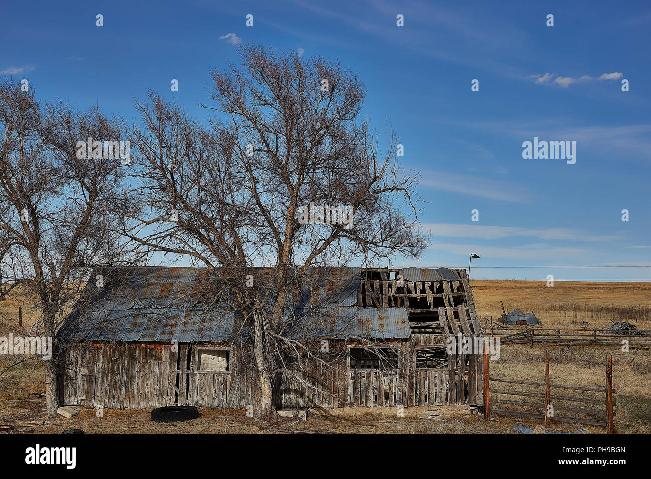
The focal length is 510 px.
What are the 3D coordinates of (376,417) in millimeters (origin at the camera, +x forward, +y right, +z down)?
(16797, 1682, 5832)

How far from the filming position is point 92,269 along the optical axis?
18.0 m

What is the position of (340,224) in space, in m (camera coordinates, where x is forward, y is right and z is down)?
(16.77, 0.48, -0.48)

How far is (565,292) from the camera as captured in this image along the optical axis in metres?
79.8

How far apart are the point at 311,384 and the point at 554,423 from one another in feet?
25.0

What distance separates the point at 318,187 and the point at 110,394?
10.1 m

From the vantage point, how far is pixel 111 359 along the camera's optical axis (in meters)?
17.9

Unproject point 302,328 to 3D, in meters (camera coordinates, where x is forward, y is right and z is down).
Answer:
(17.31, -0.77, 3.02)

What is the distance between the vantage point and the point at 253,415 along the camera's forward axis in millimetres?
16906

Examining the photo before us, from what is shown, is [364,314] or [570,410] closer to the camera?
[570,410]

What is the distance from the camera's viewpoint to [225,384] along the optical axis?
58.2 ft

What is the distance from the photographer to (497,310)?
57156 millimetres

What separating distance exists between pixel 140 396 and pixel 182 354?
197 cm

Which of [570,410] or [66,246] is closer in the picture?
[570,410]

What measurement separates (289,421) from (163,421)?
12.8 feet

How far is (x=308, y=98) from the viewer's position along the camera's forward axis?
1686 cm

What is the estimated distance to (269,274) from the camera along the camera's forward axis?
20.6 metres

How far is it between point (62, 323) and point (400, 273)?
12.6 metres

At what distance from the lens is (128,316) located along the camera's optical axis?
733 inches

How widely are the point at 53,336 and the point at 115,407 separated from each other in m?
3.21
